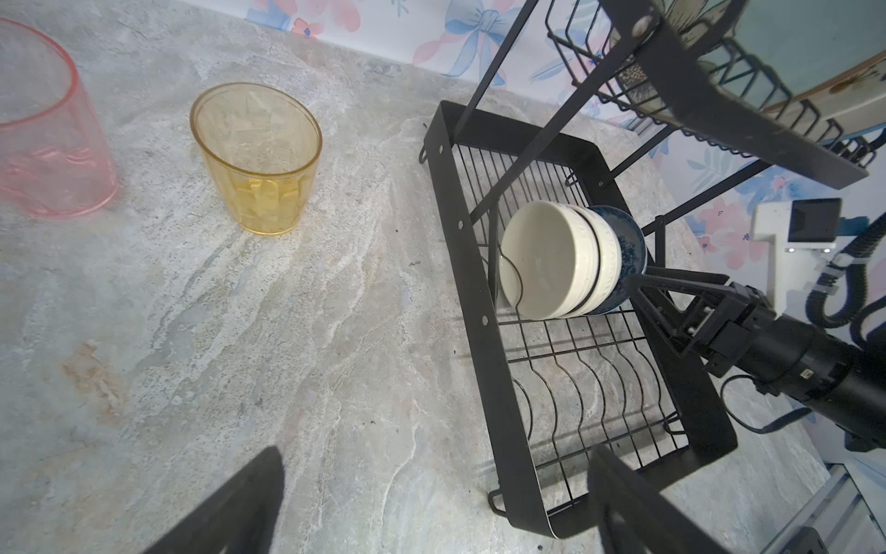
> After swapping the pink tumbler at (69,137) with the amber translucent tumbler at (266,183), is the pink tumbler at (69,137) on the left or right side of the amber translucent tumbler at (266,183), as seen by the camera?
Right.
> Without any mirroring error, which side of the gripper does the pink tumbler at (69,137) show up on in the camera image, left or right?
Left.
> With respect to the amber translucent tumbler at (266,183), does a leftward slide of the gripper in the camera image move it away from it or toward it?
Toward it.
